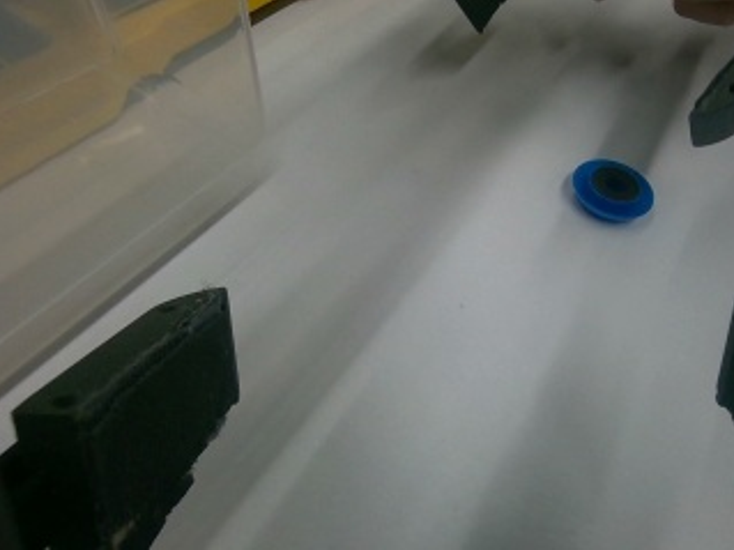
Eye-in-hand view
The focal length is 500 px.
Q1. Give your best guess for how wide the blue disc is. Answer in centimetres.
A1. About 2.6cm.

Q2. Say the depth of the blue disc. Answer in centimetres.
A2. About 17.5cm.

